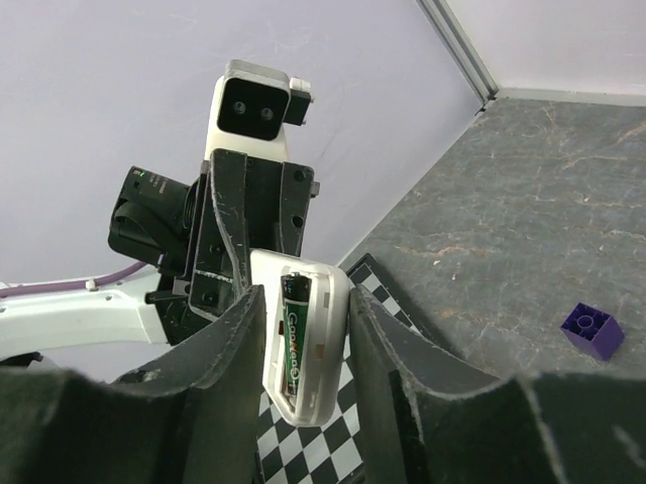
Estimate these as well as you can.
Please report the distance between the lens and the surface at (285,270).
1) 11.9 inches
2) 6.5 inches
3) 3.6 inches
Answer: 2
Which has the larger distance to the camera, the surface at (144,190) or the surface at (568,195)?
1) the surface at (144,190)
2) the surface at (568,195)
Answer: 2
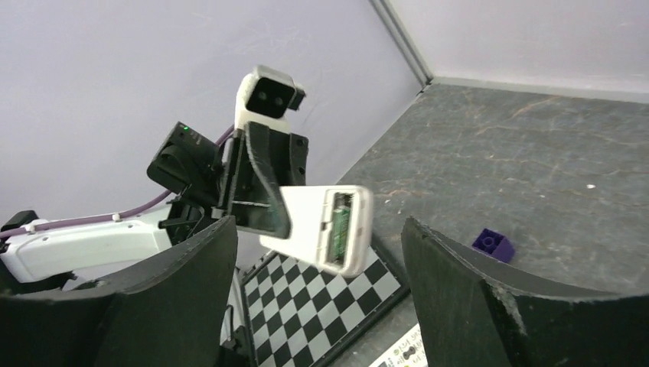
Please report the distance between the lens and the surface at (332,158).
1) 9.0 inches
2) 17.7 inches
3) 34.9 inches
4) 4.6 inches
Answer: 3
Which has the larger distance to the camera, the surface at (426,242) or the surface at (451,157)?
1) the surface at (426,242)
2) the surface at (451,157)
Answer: 2
